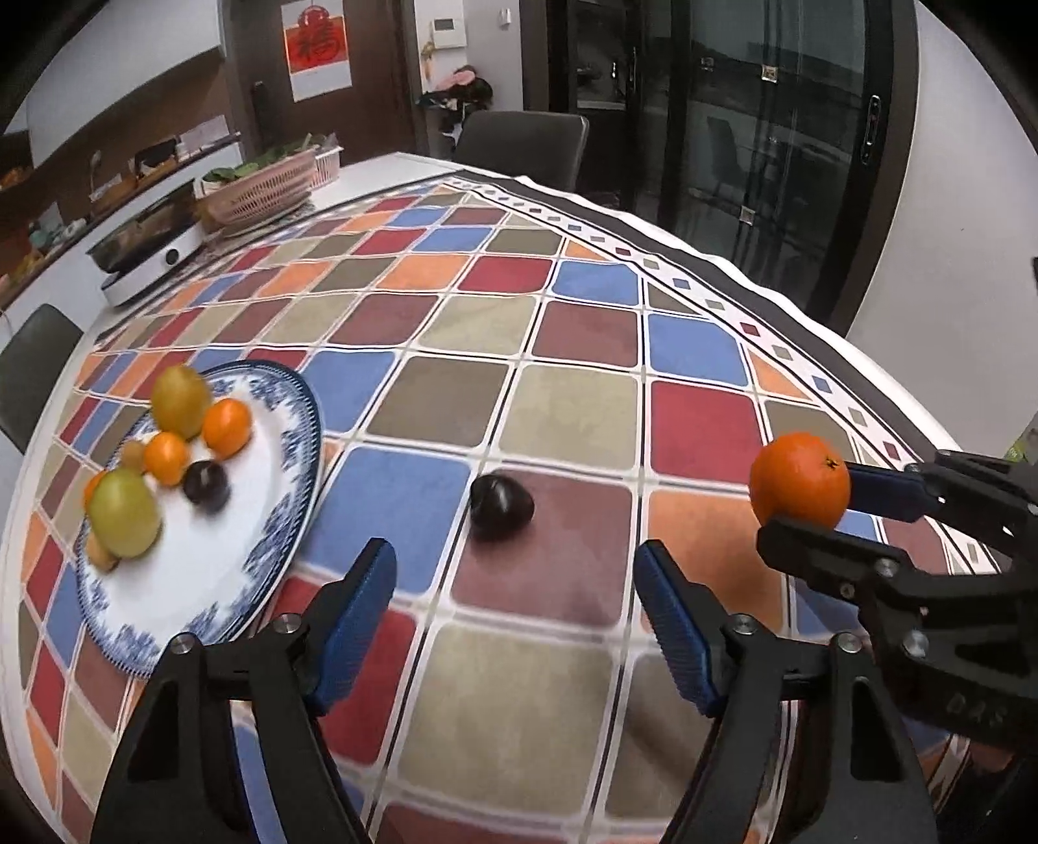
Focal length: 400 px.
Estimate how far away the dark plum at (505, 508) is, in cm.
15.8
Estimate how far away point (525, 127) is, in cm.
56.1
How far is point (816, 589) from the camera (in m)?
0.085
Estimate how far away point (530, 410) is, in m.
0.210
